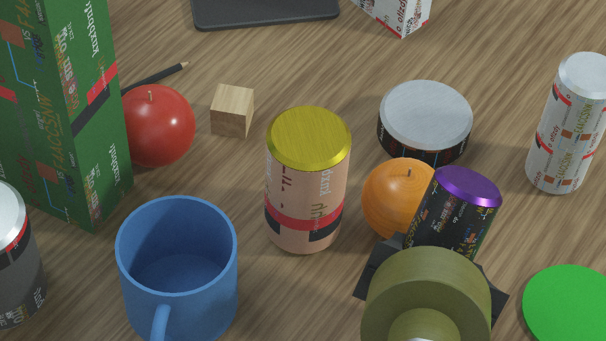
Prompt: What distance is the can located at (569, 124) from the camera at?
Options: 566 mm | 1181 mm | 818 mm
Response: 818 mm

Prompt: The surface at (330, 208) is how far from the camera?
Options: 796 mm | 6741 mm | 1622 mm | 3307 mm
Response: 796 mm

Prompt: What is the distance between the camera and the block located at (232, 111)?
Options: 415 mm | 193 mm | 90 mm | 894 mm
Response: 894 mm

Prompt: Is the surface at (444, 245) or the surface at (499, 158) the nearer one?
Options: the surface at (499, 158) | the surface at (444, 245)
Response: the surface at (444, 245)

Prompt: Give me the difference in range between the surface at (210, 138) and the surface at (7, 270), the first being farther.
Options: 339 mm | 188 mm | 1101 mm | 611 mm
Response: 188 mm

